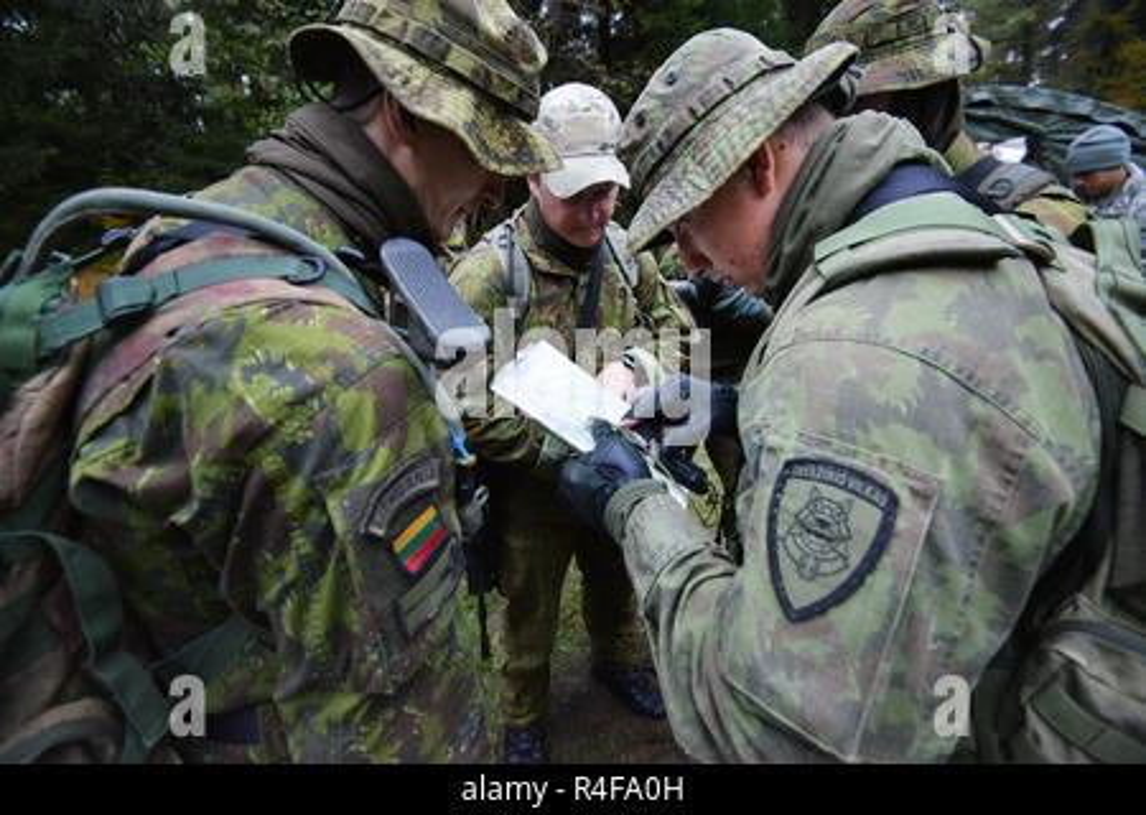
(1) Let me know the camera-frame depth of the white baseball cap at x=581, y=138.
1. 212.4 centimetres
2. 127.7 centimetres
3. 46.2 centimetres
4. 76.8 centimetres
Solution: 1
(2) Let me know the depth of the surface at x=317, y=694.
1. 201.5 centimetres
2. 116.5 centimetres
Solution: 2
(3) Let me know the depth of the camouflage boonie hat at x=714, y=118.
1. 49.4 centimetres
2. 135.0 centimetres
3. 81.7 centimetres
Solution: 2
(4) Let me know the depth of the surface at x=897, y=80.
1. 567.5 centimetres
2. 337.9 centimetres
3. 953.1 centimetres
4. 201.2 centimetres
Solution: 4
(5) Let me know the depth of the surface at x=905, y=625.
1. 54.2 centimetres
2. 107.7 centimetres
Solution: 2
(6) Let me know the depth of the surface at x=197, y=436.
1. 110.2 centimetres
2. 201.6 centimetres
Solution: 1
